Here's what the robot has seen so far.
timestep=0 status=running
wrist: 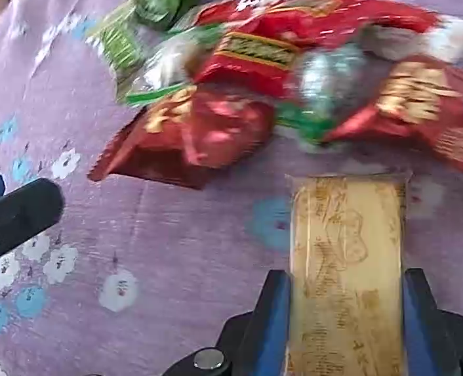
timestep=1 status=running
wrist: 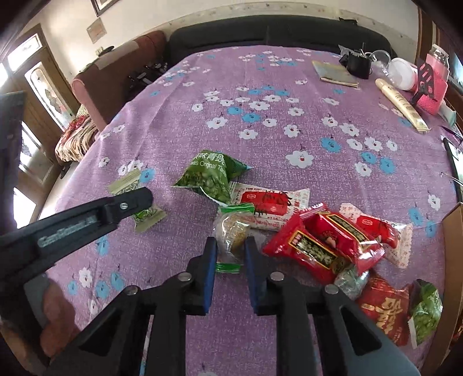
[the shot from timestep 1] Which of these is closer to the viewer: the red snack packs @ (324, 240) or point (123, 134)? the red snack packs @ (324, 240)
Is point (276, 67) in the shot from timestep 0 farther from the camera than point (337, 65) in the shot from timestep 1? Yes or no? no
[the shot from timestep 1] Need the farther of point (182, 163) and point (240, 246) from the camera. point (182, 163)
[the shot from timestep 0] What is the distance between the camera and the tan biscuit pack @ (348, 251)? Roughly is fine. 5 inches
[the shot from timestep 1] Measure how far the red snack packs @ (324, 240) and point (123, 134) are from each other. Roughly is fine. 12 inches
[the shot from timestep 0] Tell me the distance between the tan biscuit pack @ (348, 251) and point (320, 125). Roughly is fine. 2 inches
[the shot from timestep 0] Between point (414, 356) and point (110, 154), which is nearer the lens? point (414, 356)
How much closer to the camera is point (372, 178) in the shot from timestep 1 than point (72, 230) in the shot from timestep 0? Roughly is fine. 2 inches
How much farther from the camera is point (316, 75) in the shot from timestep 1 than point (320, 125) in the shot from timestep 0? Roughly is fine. 4 inches
